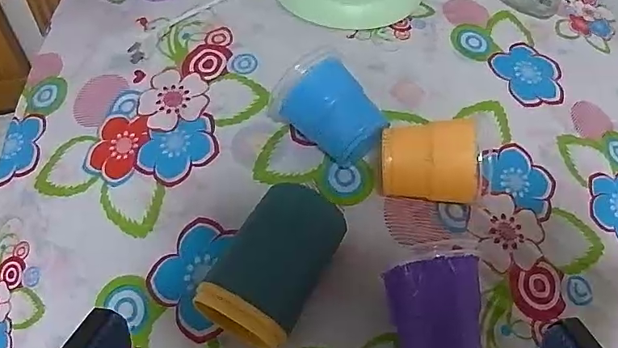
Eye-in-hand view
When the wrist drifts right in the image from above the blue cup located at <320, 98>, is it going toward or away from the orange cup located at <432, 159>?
toward
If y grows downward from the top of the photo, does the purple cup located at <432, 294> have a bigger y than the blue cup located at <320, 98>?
yes
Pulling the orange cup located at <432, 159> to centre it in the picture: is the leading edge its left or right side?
left
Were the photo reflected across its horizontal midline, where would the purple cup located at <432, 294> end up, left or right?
right
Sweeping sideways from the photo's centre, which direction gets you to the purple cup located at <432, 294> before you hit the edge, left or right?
right
